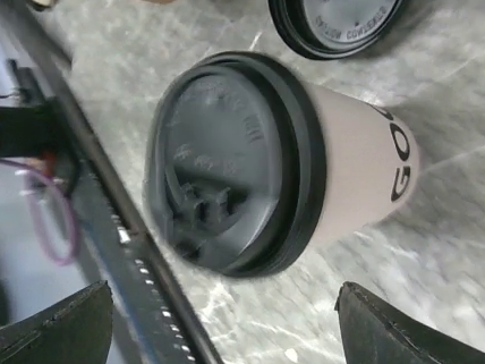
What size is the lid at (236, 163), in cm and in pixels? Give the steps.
Physical span ≈ 8.1 cm
Opposite edges: (230, 276), (243, 54)
Apparent span = √((243 − 230)² + (276 − 54)²) = 222 px
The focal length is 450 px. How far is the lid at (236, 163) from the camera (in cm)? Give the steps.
Distance = focal length × physical span ÷ apparent span = 450 × 8.1 ÷ 222 = 16.4 cm
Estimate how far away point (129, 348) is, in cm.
48.1
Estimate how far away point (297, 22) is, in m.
0.264
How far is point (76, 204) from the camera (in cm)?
53.9
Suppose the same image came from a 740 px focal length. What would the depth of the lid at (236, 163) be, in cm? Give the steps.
Distance = focal length × physical span ÷ apparent span = 740 × 8.1 ÷ 222 = 27.0 cm
